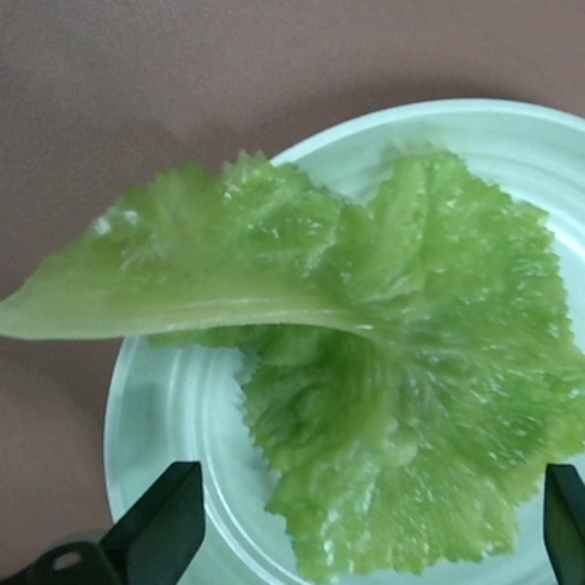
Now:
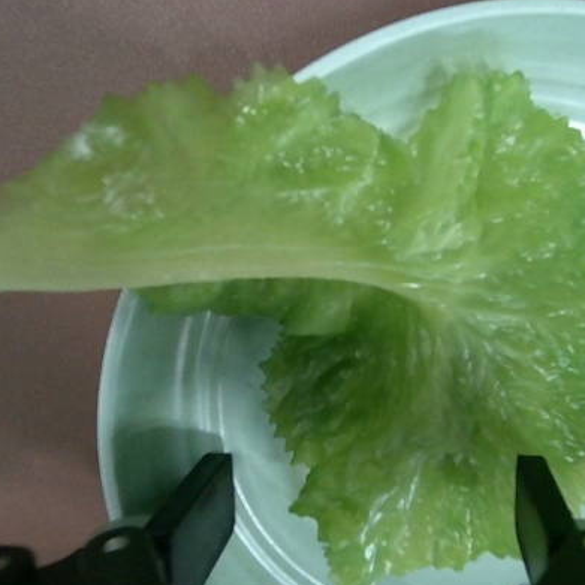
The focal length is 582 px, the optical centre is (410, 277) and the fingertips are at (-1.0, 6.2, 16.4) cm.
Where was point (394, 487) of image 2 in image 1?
[349, 492]
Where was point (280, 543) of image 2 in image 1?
[253, 537]
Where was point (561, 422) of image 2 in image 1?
[495, 436]
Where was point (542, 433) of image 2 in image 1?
[479, 446]
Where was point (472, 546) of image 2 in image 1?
[428, 553]
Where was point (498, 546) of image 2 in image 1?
[452, 552]
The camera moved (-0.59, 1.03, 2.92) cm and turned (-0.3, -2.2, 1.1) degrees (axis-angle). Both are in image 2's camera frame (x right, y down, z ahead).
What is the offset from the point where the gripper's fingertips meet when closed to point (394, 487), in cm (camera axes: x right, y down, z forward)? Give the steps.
In image 1: (349, 492)
Lens distortion: small
With the camera's turn undone = (349, 492) rotated by (0.3, 2.2, -1.1) degrees = (376, 489)
Shift in x = 376 - 394 = -18 px
Pixels from centre = 376 - 410 = -34 px
Depth = (focal length * move right - pixels from centre * move ahead) / shift = (582 * (-0.59) - (-34) * 2.92) / (-18) = (-343.38 - (-99.28)) / (-18) = -244.1 / (-18) = 13.6 cm
Right of the camera = (x - centre x) * depth / focal length = (394 - 410) * 13.6 / 582 = -0.4 cm
Down from the camera = (y - centre y) * depth / focal length = (487 - 277) * 13.6 / 582 = 4.9 cm
From the fingertips = (right, down, depth) - fingertips = (-0.4, 4.9, 13.6) - (-1.0, 6.2, 16.4) = (0.6, -1.3, -2.8) cm
Between the fingers? maybe
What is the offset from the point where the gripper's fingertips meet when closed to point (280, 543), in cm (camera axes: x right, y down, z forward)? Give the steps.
In image 1: (253, 537)
Lens distortion: small
With the camera's turn undone = (253, 537) rotated by (0.3, 2.2, -1.1) degrees = (282, 534)
Shift in y = 534 - 543 = -9 px, too small to triangulate
Estimated depth: about 15.2 cm
Right of the camera = (x - centre x) * depth / focal length = (280 - 410) * 15.2 / 582 = -3.4 cm
Down from the camera = (y - centre y) * depth / focal length = (543 - 277) * 15.2 / 582 = 6.9 cm
From the fingertips = (right, down, depth) - fingertips = (-3.4, 6.9, 15.2) - (-1.0, 6.2, 16.4) = (-2.4, 0.7, -1.2) cm
Between the fingers? maybe
